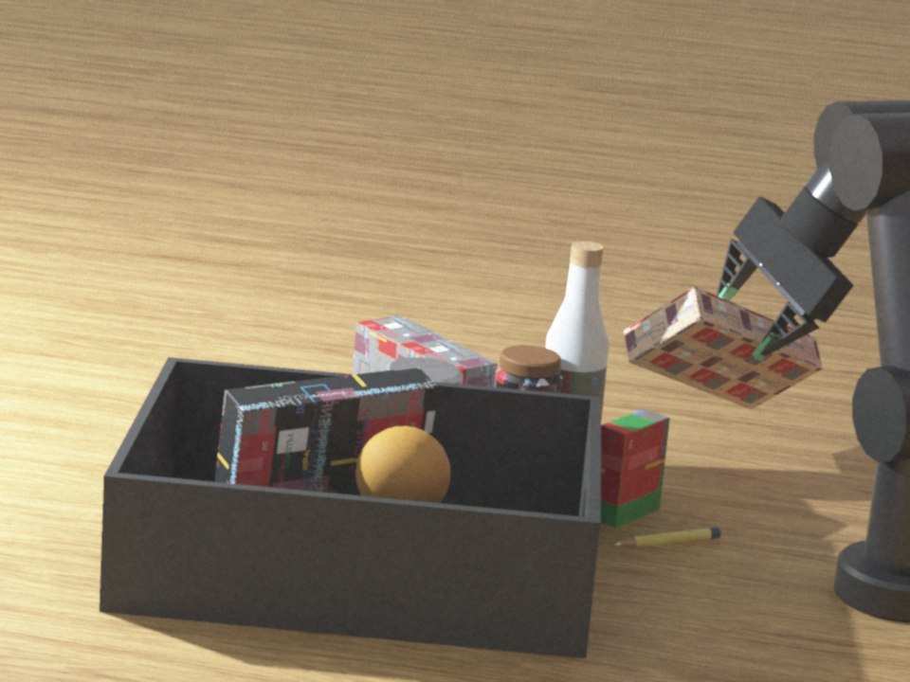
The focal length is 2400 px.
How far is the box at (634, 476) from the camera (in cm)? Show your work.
Actual span ~ 10.0 cm
Opposite edges: (634, 519), (635, 412)
Span in pixels = sqrt((635 - 634)**2 + (519 - 412)**2) = 107 px
Depth = focal length * actual span / span in pixels = 2400 * 10.0 / 107 = 224.3 cm
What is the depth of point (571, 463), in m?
2.207
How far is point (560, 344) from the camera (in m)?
2.271
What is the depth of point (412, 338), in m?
2.404
